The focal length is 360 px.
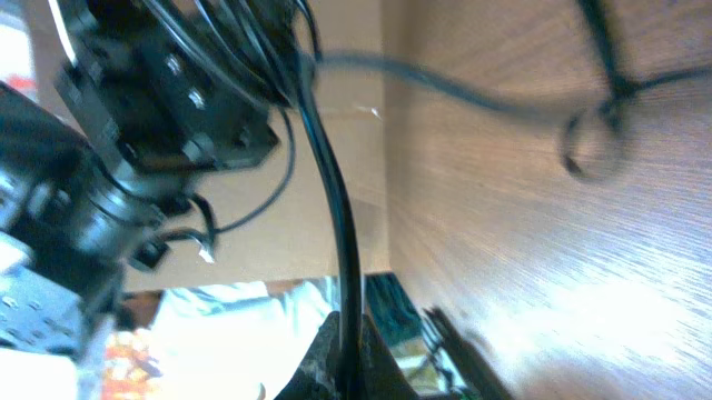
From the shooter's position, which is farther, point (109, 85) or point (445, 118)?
point (445, 118)

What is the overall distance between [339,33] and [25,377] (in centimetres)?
78.1

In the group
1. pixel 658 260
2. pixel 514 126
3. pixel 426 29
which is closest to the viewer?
pixel 658 260

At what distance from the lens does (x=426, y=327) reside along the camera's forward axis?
56.8 centimetres

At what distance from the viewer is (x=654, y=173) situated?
18.9cm

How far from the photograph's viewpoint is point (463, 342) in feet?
1.546

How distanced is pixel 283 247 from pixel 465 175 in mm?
572

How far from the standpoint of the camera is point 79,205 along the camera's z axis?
0.208 meters

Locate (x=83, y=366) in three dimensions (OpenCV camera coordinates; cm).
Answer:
(-18.7, 11.6, 24.8)

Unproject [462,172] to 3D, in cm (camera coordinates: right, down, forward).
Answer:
(13.2, -3.2, 43.6)

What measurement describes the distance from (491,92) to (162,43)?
292mm

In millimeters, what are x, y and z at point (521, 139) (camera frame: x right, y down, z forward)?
(144, -51, 309)

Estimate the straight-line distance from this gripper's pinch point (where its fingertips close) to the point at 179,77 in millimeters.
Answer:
147

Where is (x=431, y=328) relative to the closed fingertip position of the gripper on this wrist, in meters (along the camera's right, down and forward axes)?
(0.119, 0.161, 0.451)

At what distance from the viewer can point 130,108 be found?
6.67 inches

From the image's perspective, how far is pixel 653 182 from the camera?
19.0cm

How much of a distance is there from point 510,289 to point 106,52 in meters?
0.354

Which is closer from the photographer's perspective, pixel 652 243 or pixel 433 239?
pixel 652 243

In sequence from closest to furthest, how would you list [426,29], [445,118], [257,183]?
[445,118]
[426,29]
[257,183]

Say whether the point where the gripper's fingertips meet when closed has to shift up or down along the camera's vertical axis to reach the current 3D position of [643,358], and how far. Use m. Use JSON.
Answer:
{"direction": "down", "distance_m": 0.056}

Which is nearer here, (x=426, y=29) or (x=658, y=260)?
(x=658, y=260)

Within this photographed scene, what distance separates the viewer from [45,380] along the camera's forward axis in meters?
0.238

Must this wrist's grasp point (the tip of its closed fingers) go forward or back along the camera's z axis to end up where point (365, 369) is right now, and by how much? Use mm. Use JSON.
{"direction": "back", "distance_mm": 31}

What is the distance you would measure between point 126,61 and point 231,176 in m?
0.693

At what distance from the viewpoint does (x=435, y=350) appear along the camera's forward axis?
497mm

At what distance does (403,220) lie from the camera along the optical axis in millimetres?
751

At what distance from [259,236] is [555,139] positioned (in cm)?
72.8
